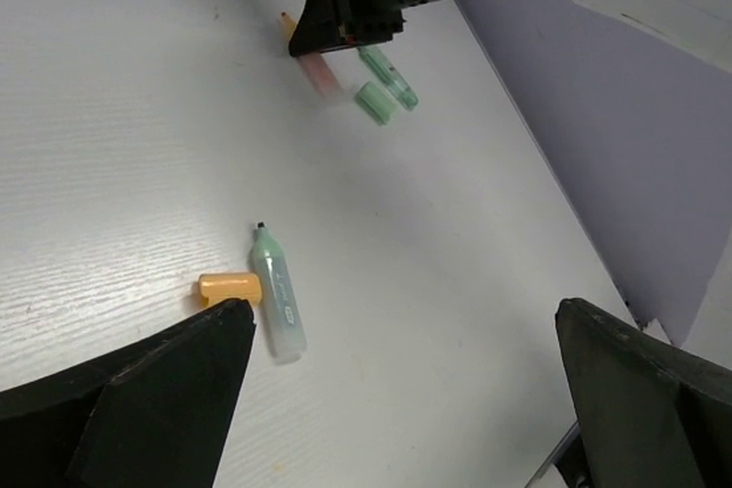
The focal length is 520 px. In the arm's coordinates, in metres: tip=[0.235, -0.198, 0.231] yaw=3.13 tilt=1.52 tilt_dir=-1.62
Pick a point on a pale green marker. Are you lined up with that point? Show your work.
Pale green marker: at (284, 330)
Spot straight below the gripper: (161, 458)
Error right in the image ~ 0.057 m
Error up in the image ~ 0.096 m
Image right, in the arm's axes = (cos(yaw), sin(yaw)) = (cos(3.13), sin(3.13)) = (-1.000, 0.012)
Image up, in the arm's axes = (-sin(yaw), cos(yaw)) = (-0.012, -1.000)
Move = error right * image right + error up * image up = 0.057 * (-1.000, 0.012) + 0.096 * (-0.012, -1.000) = (-0.058, -0.095) m
Goal = tip + move = (0.235, -0.198) + (-0.058, -0.095) = (0.177, -0.293) m
Length of the move = sqrt((-0.058)**2 + (-0.095)**2) = 0.111 m
Lined up (within 0.02 m)? 0.111 >= 0.02, so no
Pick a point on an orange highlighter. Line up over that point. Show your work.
Orange highlighter: at (315, 67)
Spot straight below the gripper: (161, 458)
Error right in the image ~ 0.038 m
Error up in the image ~ 0.376 m
Image right, in the arm's axes = (cos(yaw), sin(yaw)) = (cos(3.13), sin(3.13)) = (-1.000, 0.012)
Image up, in the arm's axes = (-sin(yaw), cos(yaw)) = (-0.012, -1.000)
Move = error right * image right + error up * image up = 0.038 * (-1.000, 0.012) + 0.376 * (-0.012, -1.000) = (-0.043, -0.376) m
Goal = tip + move = (0.235, -0.198) + (-0.043, -0.376) = (0.192, -0.574) m
Length of the move = sqrt((-0.043)**2 + (-0.376)**2) = 0.378 m
Lined up already (within 0.02 m)? 0.378 >= 0.02, so no
